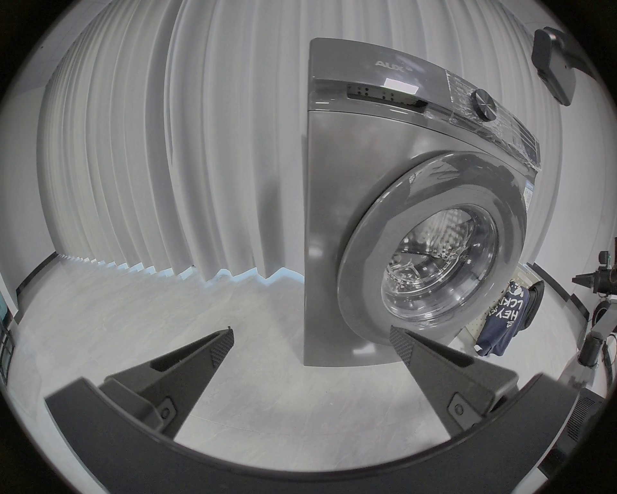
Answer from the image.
far object the surface at (223,206) vs the surface at (231,388) - The surface at (223,206)
dist the surface at (223,206) to the surface at (312,343) - 28.9 inches
the surface at (309,268) distance from lens - 12.3 inches
range the surface at (187,181) to the surface at (185,323) - 27.1 inches
depth of the surface at (244,114) - 22.4 inches
